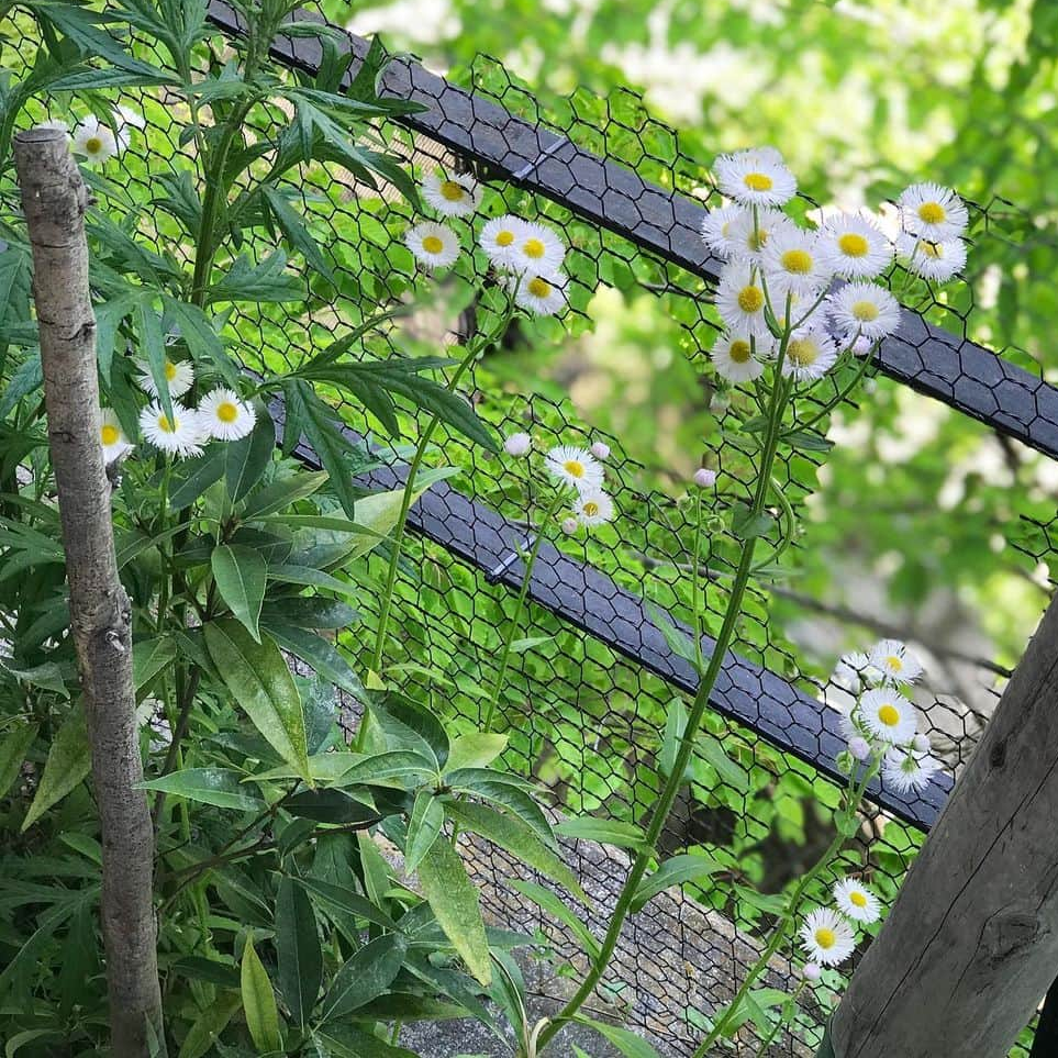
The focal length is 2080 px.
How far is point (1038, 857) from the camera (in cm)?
63.1
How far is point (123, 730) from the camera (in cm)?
60.3
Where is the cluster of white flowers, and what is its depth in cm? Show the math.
Pixel: (813, 269)
Edge pixels: (717, 290), (967, 224)
Span in the image = √((967 - 717)² + (290 - 224)²) = 259 px
Physical span ≈ 7.2 cm
Distance from the camera = focal length · physical span / span in the image = 2080 · 7.2 / 259 = 57.8 cm
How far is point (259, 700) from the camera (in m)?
0.63
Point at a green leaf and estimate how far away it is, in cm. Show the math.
Pixel: (262, 688)
Edge pixels: (219, 622), (311, 780)
Span in the image = √((311 - 219)² + (780 - 622)²) = 183 px
Physical span ≈ 5.6 cm
Distance from the camera = focal length · physical span / span in the image = 2080 · 5.6 / 183 = 63.7 cm
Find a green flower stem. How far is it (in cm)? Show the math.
Pixel: (410, 486)
Edge pixels: (370, 668), (509, 308)
Span in the image = √((509 - 370)² + (668 - 308)²) = 386 px
Physical span ≈ 12.8 cm
Distance from the camera = focal length · physical span / span in the image = 2080 · 12.8 / 386 = 69.0 cm
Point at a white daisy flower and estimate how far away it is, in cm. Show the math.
Pixel: (755, 177)
Edge pixels: (713, 167), (794, 186)
Span in the image = √((794 - 713)² + (186 - 167)²) = 83 px
Physical span ≈ 2.3 cm
Distance from the camera = focal length · physical span / span in the image = 2080 · 2.3 / 83 = 57.6 cm
